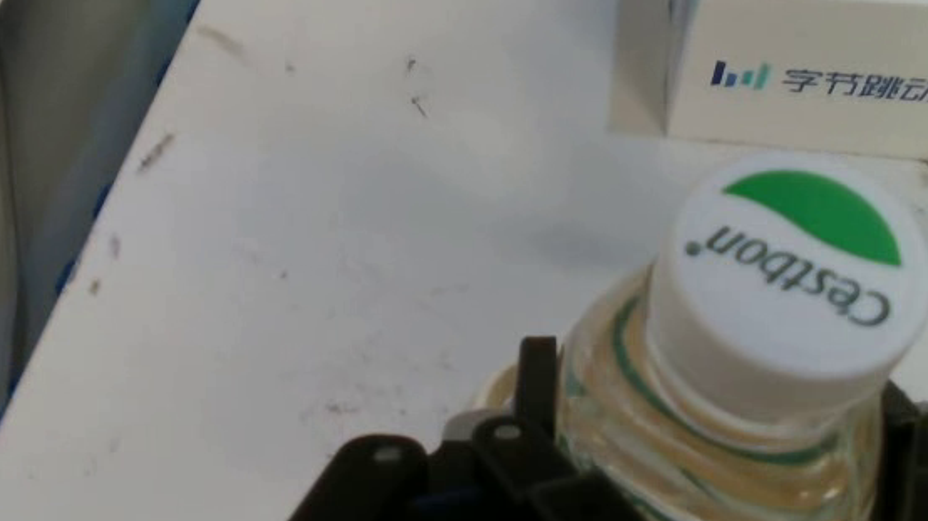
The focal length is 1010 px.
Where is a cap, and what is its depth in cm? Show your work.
Pixel: (791, 290)
Edge pixels: (713, 401), (863, 177)
Size in pixels = √((863 − 713)² + (401 − 177)²) = 270 px
Real size ≈ 3.8 cm
Depth = focal length × real size / size in pixels = 1010 × 3.8 / 270 = 14.2 cm
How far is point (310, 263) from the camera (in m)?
0.352
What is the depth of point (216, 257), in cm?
35.5
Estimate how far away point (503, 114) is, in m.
0.380
